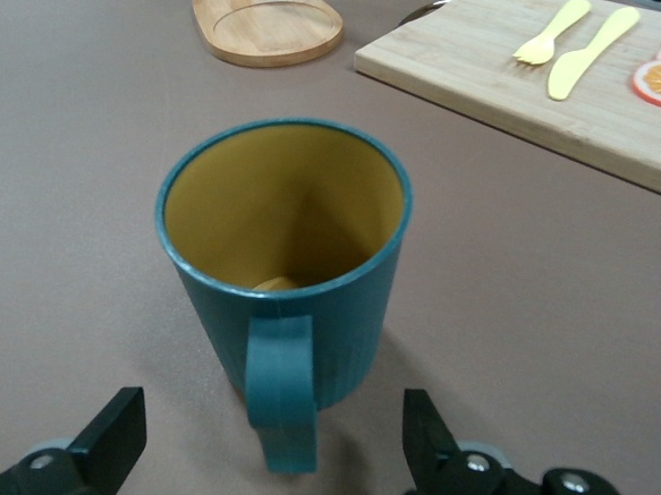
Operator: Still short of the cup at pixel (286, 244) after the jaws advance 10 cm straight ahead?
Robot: Nope
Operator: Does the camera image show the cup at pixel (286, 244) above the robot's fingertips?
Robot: Yep
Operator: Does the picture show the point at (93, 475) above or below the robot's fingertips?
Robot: Below
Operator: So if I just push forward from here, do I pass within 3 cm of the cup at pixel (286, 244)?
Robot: Nope
